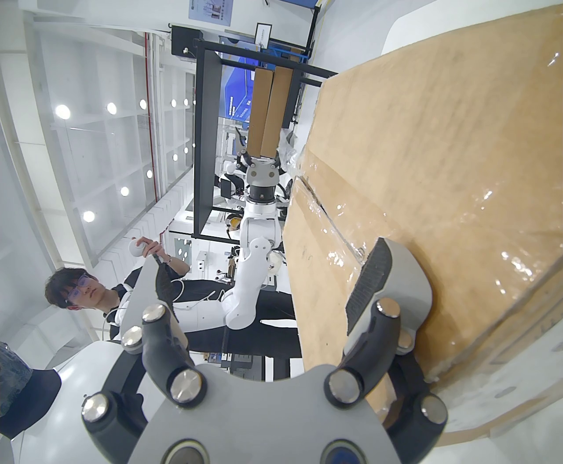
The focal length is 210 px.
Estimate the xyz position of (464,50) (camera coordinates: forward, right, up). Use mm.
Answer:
(71, 77, 74)

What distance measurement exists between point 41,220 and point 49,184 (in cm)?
59.9

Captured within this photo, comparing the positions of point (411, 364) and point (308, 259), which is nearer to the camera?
point (411, 364)

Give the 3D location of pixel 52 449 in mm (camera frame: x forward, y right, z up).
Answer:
(297, -344, -339)

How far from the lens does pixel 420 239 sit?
9.0 centimetres

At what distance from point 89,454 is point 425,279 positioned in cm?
52.2

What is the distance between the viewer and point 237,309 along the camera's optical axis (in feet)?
2.059

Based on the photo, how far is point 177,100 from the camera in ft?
15.938

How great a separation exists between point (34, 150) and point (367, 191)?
425.6 cm

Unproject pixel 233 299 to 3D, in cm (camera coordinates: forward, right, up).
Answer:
(63.4, -10.9, -19.0)

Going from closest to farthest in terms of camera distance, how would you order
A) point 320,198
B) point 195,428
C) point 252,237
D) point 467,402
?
point 195,428 < point 467,402 < point 320,198 < point 252,237

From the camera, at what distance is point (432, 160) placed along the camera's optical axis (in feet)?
0.285

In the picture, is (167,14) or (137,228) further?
(137,228)

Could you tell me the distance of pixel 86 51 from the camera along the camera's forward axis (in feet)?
9.651

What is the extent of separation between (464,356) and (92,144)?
16.115 ft

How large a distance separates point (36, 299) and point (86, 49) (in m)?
3.962

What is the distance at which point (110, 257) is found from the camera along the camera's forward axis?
414.3 cm

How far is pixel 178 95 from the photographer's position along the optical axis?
15.726 feet

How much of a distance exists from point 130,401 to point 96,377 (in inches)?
18.51

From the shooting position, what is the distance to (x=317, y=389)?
0.183 ft

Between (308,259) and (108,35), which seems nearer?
(308,259)

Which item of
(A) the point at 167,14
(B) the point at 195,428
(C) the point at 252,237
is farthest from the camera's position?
(A) the point at 167,14

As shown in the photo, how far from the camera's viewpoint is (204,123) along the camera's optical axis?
0.832 meters
